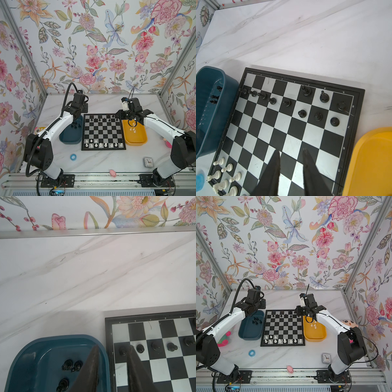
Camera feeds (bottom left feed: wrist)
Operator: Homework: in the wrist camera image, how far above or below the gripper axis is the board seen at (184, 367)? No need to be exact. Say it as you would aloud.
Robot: Sixteen centimetres down
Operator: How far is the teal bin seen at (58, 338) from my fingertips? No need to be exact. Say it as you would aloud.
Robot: Sixteen centimetres
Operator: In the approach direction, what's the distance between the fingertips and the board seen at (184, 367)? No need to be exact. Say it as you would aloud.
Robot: Eight centimetres
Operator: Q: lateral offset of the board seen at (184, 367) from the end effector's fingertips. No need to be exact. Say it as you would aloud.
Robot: Fifteen centimetres right
